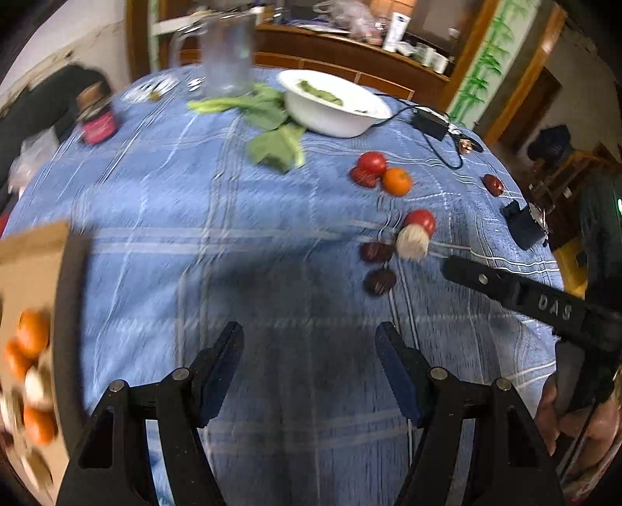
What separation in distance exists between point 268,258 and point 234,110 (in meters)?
0.23

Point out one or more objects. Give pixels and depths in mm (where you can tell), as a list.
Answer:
- blue checked tablecloth (194,202): 185 mm
- red jar (97,116)
- clear pitcher (225,54)
- cardboard box (27,311)

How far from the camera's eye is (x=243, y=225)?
184 mm

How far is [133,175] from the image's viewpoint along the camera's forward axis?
0.19 meters

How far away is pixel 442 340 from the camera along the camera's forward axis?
0.17 metres

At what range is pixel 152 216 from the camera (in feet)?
0.56

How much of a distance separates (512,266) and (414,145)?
0.23 m

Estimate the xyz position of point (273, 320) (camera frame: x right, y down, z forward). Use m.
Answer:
(-0.024, 0.038, 0.153)

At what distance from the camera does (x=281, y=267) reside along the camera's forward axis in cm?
17.2

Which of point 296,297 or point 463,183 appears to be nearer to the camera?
point 296,297

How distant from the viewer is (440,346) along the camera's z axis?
0.543 ft

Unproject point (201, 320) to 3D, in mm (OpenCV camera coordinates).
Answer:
(-71, 38, 142)

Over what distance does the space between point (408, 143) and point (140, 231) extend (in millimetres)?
367

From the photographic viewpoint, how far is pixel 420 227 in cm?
18.8

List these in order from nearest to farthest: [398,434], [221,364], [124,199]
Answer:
[221,364], [398,434], [124,199]

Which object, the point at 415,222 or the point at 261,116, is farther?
the point at 261,116

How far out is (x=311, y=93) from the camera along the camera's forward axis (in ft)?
0.85

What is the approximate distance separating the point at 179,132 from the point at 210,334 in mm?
249
